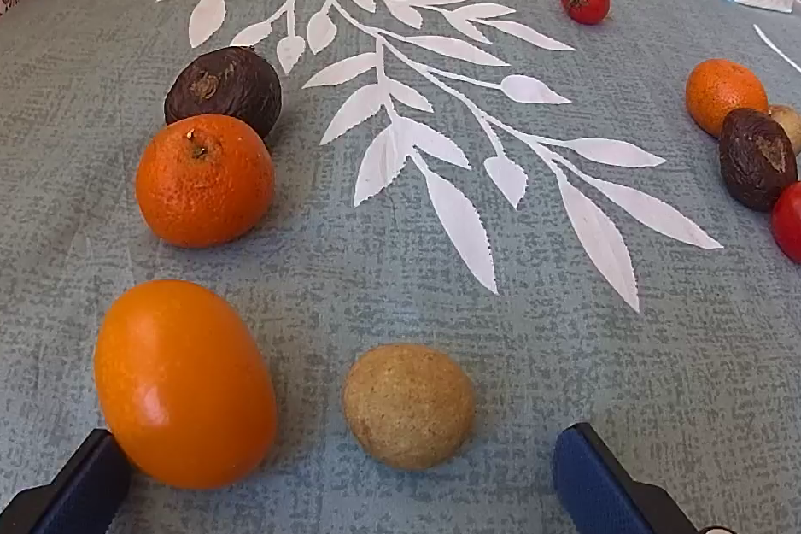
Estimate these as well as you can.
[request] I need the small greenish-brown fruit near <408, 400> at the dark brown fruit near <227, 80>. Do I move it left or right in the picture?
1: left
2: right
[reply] 1
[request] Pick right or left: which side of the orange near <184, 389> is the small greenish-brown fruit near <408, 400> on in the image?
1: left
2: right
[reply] 2
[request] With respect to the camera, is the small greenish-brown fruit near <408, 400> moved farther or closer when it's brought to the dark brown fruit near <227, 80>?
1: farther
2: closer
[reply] 1
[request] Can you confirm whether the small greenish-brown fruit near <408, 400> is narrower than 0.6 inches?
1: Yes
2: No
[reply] 2
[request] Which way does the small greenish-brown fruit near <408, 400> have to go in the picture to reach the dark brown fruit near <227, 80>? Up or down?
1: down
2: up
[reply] 2
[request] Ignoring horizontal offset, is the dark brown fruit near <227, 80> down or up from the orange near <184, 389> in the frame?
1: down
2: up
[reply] 2
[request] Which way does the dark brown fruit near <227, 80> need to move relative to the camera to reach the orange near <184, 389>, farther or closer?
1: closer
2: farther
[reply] 1
